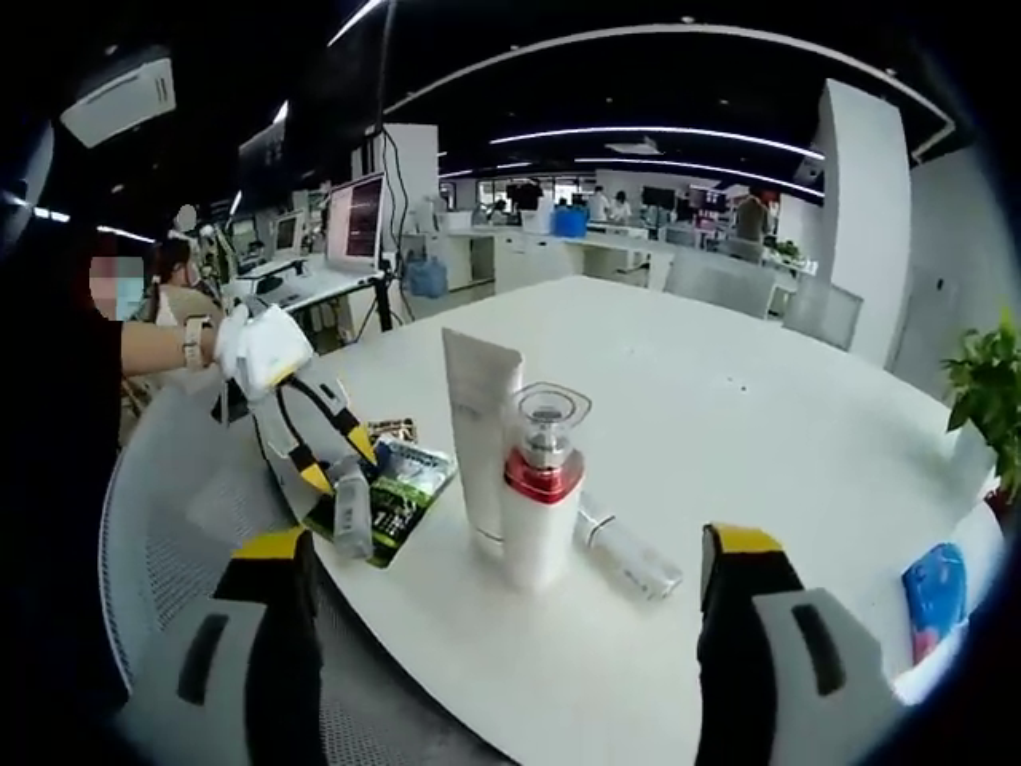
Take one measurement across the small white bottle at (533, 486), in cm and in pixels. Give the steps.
Real size ≈ 4.1 cm
Opposite edges: (505, 483), (580, 492)
Size in the image = √((580 − 505)² + (492 − 483)²) = 76 px
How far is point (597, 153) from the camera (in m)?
4.74
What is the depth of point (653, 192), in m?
4.48
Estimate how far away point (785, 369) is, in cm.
53.6
